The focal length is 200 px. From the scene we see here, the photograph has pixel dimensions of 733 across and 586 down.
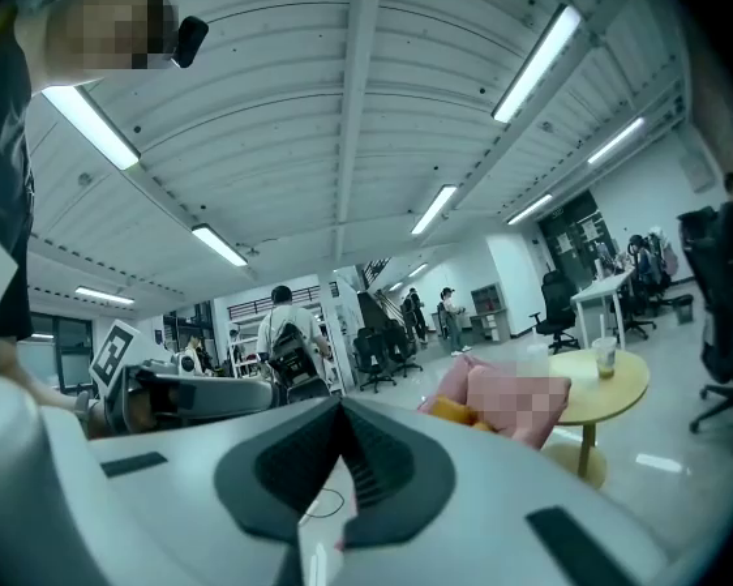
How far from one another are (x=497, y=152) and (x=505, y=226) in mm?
2904

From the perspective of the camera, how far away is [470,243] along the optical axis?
4.769 meters

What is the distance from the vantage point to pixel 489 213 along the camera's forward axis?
424.6 cm

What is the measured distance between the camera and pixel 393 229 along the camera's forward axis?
3.746 m

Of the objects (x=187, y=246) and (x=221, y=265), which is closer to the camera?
(x=187, y=246)

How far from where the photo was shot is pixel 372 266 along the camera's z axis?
15.811ft

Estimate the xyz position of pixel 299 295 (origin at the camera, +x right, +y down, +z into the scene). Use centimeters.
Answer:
(-147.9, 5.0, 418.0)

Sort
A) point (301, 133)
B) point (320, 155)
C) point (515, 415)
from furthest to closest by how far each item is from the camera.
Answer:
point (320, 155)
point (301, 133)
point (515, 415)

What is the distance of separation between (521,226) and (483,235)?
1.344 meters

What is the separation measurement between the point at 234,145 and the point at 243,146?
0.085 meters

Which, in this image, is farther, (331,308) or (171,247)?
(331,308)

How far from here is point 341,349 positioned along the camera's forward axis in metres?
3.794

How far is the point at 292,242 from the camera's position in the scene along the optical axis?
10.309ft

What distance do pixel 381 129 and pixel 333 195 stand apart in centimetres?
101.5

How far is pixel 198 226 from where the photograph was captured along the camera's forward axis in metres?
1.546

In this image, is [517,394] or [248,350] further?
[248,350]

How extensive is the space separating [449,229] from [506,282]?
1832 millimetres

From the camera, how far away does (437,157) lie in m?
2.275

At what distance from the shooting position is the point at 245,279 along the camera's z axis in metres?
3.649

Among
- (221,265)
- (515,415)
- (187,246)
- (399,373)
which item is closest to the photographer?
(515,415)

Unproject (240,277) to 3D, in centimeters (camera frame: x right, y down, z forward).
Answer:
(-254.0, -34.6, 353.3)

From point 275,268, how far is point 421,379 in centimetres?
353.2

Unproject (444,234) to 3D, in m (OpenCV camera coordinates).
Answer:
(1.952, -1.474, 4.758)
